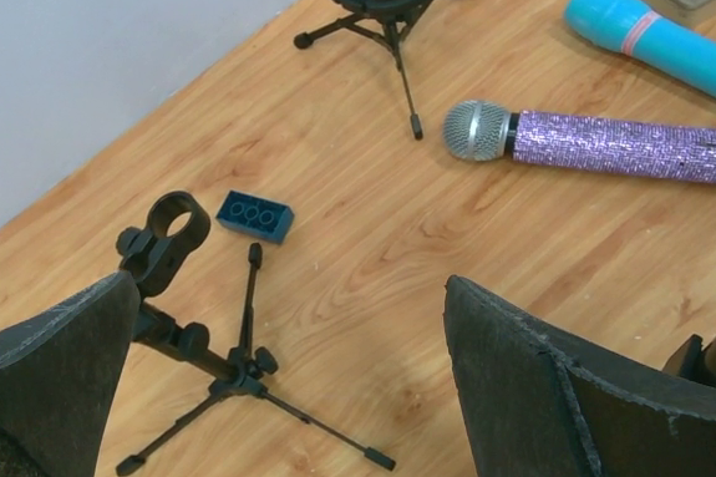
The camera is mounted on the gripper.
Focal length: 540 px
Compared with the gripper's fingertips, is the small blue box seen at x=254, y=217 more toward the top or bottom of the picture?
The small blue box seen at x=254, y=217 is closer to the top edge than the gripper's fingertips.
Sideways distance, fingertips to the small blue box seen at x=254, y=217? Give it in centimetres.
To line the gripper up with the small blue box seen at x=254, y=217, it needs to move 3.3 centimetres to the left.
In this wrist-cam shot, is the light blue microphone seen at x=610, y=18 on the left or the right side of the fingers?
In this image, the light blue microphone seen at x=610, y=18 sits on the gripper's right.
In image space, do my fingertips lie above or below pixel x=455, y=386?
The fingertips appear above pixel x=455, y=386 in the image.
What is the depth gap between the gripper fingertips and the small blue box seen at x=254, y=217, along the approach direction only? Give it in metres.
The fingertips would come level with the small blue box seen at x=254, y=217 after a forward move of 0.226 metres.
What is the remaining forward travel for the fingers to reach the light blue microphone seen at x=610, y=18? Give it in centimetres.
Only counting the approach direction, the light blue microphone seen at x=610, y=18 is forward of the fingertip plane by 33.3 centimetres.
